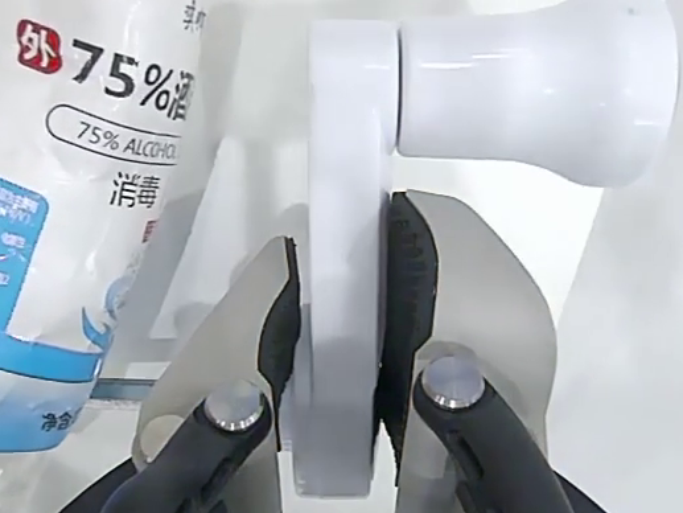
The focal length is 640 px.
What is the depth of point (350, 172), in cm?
10.6
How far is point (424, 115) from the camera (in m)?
0.105
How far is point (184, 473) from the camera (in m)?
0.078
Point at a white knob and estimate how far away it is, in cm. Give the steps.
Position in the image: (566, 89)
Endpoints: (400, 86), (675, 86)
Apparent size = 675 - 400 = 275 px
Real size ≈ 4.5 cm
Depth = focal length · real size / apparent size = 640 · 4.5 / 275 = 10.5 cm
